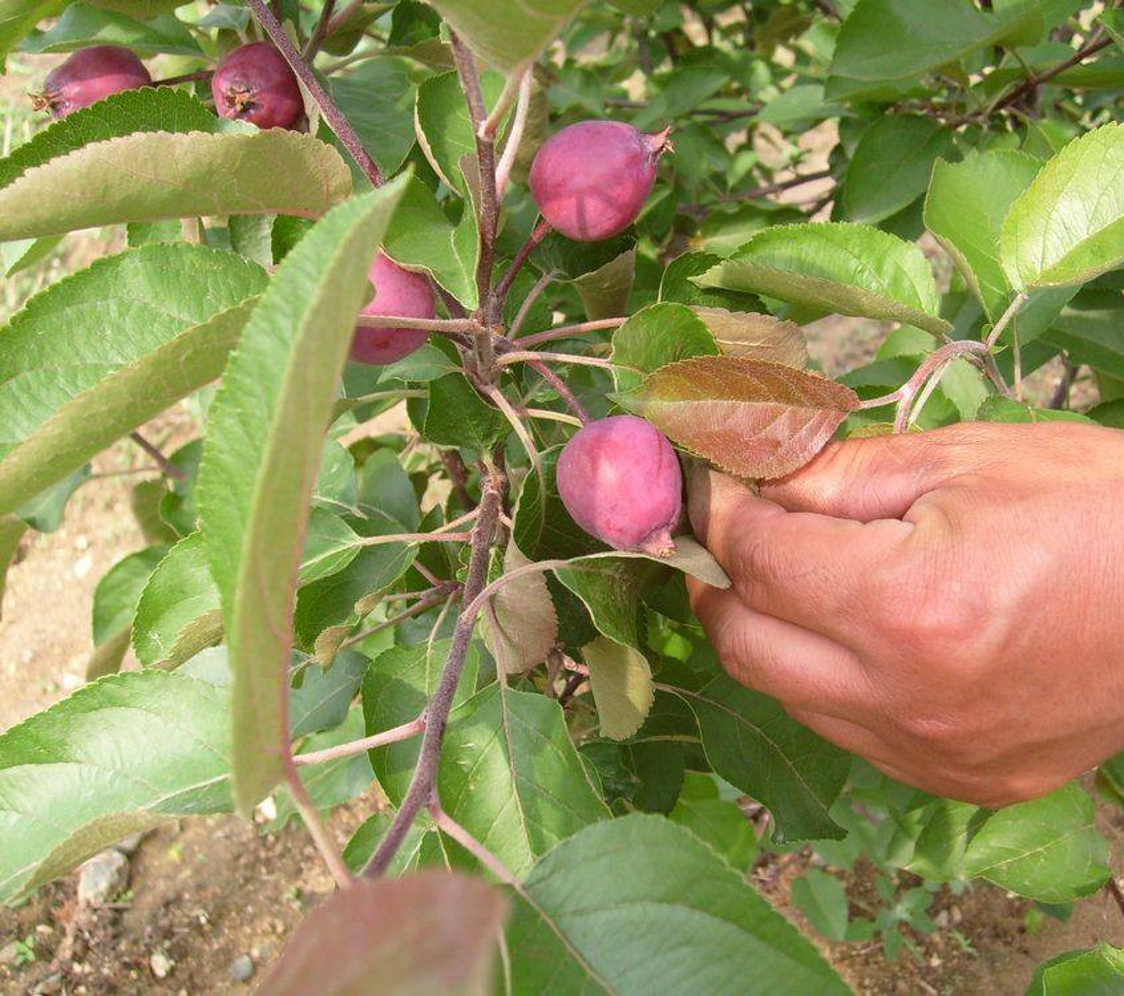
**Would you mind estimating how wide the reddish young leaf at <743, 412> is? I need it in m. Leave out the unit.**
0.027

**0.06 metres: is the small unripe apple at <623, 484> wider than that?**
no

